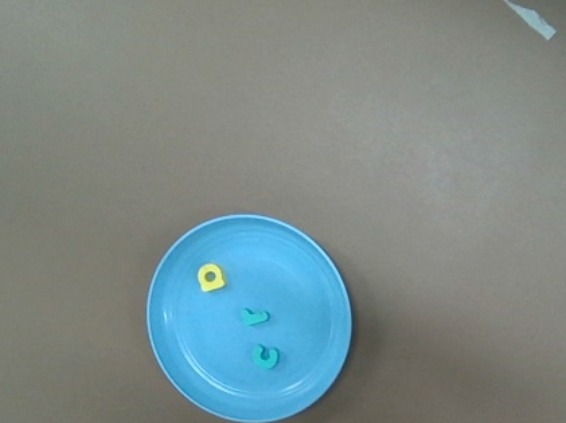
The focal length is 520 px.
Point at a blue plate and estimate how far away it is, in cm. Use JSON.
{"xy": [253, 348], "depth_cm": 51.3}
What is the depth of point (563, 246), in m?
0.464
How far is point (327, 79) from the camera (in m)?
0.476
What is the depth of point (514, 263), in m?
0.473
